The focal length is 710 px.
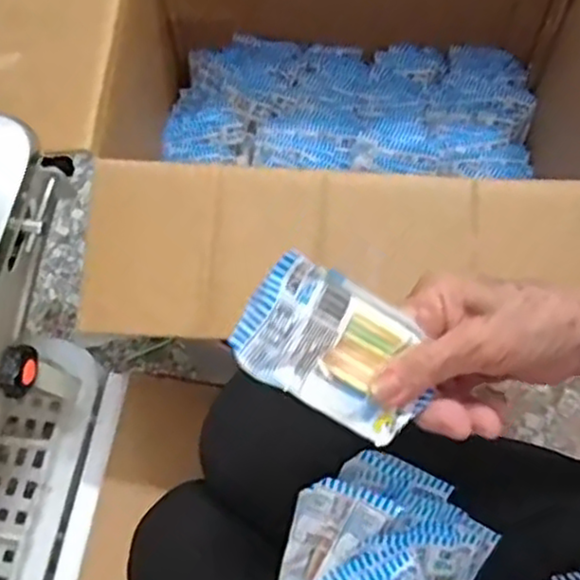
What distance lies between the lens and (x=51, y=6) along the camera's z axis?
55.5 centimetres

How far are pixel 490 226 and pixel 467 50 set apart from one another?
32.5 centimetres

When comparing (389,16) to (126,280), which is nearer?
(126,280)

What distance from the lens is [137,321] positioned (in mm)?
477

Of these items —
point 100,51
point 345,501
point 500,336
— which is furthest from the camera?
point 100,51

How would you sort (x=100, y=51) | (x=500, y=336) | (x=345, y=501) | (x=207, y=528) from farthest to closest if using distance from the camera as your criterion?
(x=100, y=51), (x=207, y=528), (x=345, y=501), (x=500, y=336)

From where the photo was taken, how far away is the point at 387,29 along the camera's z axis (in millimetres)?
751

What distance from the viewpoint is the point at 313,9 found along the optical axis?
0.727 metres

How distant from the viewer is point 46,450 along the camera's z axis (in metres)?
0.564

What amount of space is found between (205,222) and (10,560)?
0.295 meters

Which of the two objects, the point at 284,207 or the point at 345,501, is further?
the point at 284,207

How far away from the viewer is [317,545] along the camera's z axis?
399mm

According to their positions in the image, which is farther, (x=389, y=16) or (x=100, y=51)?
(x=389, y=16)

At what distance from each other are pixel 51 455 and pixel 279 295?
32.5 cm

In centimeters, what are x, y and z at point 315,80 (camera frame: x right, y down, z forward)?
(2.7, -22.4, 75.2)

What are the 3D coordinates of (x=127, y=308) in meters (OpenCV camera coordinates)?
(-0.109, 0.012, 0.479)

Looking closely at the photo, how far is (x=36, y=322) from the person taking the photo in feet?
3.043

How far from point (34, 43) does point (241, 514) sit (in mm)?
387

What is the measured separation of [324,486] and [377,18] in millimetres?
531

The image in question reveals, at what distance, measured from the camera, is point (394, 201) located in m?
0.488

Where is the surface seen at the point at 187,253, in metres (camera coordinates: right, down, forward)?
(-0.070, -0.025, 0.485)

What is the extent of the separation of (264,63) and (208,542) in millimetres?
487

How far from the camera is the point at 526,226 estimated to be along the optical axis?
1.599ft
